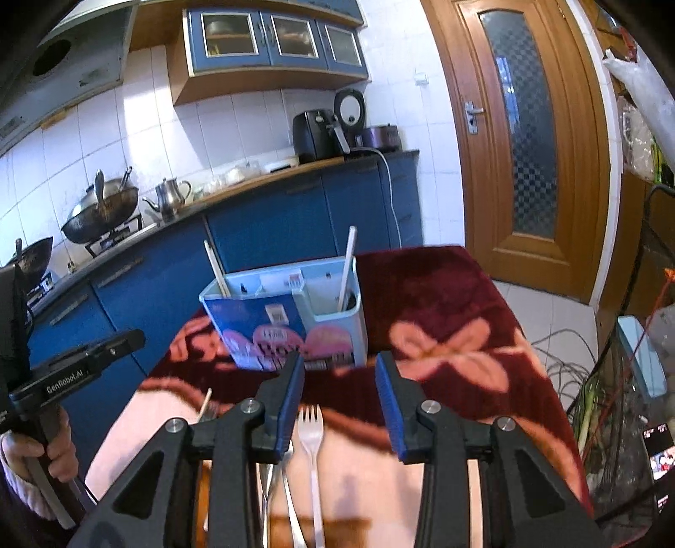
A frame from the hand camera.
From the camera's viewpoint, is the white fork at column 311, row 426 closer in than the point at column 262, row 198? yes
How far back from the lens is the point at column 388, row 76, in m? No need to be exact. 1.12 meters
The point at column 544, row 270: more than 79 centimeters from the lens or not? yes
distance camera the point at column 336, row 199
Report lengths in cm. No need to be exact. 99 centimeters
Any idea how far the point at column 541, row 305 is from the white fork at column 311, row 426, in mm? 1415 millimeters
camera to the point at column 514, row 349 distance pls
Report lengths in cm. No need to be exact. 26 centimeters
